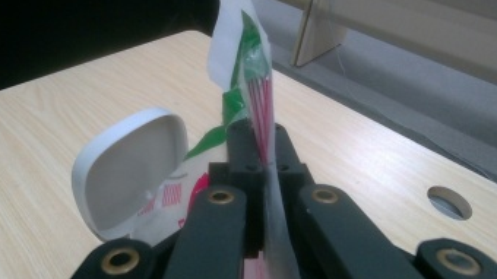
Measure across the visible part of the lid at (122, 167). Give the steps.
Physical size ≈ 7.2 cm
Opposite edges: (84, 219), (165, 110)
Size in pixels = √((165 − 84)² + (219 − 110)²) = 136 px
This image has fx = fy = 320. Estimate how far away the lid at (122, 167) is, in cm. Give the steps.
Depth = focal length × physical size / size in pixels = 320 × 7.2 / 136 = 16.9 cm
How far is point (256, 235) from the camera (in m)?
0.080
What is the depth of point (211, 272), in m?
0.050
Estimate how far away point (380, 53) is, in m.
2.199
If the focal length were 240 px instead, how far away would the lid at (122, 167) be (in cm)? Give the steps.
Depth = focal length × physical size / size in pixels = 240 × 7.2 / 136 = 12.7 cm
